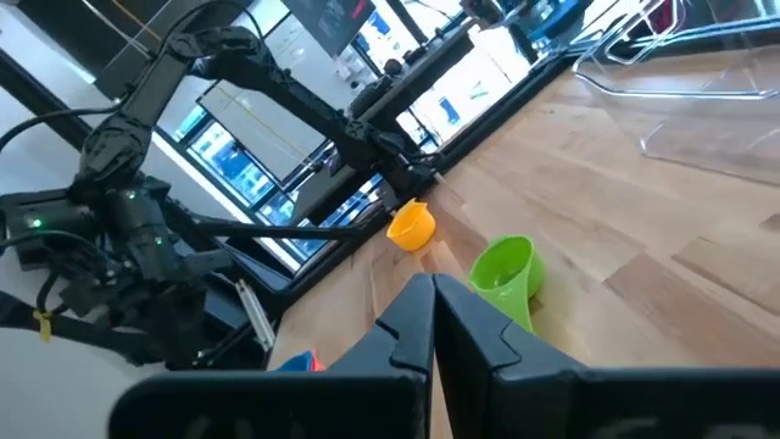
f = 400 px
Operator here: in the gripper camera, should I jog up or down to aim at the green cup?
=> down
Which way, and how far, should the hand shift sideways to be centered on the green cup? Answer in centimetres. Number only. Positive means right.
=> +7.9
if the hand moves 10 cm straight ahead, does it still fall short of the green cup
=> Yes.
